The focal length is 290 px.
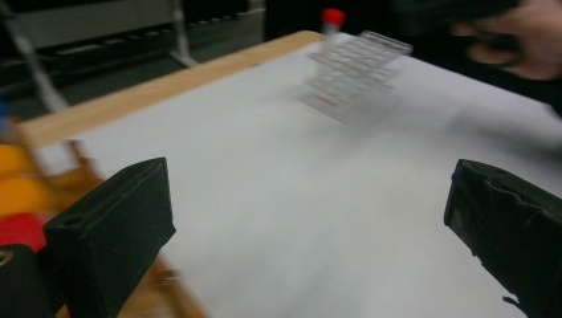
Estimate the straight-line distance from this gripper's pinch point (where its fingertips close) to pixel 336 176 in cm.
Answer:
21.7

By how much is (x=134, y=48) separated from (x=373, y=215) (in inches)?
83.47

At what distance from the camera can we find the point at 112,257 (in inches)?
2.50

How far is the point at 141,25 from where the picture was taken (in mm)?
1607

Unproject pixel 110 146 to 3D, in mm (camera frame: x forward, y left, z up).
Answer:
(331, 197, 15)

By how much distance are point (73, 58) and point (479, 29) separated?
2.103 metres

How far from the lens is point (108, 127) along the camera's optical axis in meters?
0.354

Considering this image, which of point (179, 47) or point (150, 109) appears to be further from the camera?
point (179, 47)

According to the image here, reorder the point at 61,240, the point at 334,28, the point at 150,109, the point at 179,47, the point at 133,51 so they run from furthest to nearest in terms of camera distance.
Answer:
the point at 133,51
the point at 179,47
the point at 150,109
the point at 334,28
the point at 61,240

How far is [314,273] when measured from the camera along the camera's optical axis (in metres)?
0.239

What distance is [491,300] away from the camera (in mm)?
232

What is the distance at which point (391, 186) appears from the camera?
319mm

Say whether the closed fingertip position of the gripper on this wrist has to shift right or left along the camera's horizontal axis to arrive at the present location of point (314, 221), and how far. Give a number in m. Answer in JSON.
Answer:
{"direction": "right", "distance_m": 0.023}

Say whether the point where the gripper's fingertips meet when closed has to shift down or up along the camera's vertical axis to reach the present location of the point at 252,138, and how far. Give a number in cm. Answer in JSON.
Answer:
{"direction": "up", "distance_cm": 3.4}

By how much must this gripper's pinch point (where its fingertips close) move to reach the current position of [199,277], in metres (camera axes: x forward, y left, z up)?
(0.115, 0.075, -0.087)

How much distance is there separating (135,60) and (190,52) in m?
0.345

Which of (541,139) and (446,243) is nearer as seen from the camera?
(446,243)

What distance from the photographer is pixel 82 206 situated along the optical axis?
6.2cm

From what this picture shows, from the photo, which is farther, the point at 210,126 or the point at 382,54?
the point at 382,54

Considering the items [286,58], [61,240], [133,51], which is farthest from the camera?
[133,51]

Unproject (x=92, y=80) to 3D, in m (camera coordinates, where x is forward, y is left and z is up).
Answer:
(1.599, 1.057, 0.445)

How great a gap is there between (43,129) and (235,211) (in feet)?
0.979

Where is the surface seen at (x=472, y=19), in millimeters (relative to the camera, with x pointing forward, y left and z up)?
(267, -179, 132)

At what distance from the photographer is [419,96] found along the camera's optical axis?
476mm

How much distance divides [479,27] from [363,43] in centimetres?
17.8

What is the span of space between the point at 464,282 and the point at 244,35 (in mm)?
2306

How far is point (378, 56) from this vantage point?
40.8cm
